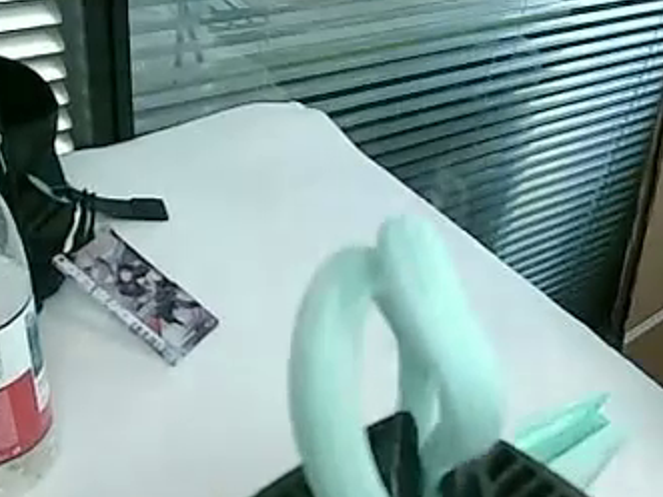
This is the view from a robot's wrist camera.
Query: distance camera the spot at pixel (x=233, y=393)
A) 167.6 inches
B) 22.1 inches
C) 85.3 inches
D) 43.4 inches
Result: B) 22.1 inches
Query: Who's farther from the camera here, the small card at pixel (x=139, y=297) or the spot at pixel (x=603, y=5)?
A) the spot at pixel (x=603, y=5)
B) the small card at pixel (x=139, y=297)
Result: A) the spot at pixel (x=603, y=5)
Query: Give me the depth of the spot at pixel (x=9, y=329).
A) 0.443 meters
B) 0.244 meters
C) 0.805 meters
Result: A) 0.443 meters
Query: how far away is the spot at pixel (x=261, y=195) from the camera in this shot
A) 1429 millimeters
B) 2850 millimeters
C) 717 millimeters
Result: C) 717 millimeters
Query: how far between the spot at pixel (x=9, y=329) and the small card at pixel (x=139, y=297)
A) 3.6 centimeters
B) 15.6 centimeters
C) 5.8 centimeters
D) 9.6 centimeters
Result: B) 15.6 centimeters
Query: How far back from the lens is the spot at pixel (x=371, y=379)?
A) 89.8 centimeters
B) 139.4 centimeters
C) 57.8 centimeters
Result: C) 57.8 centimeters
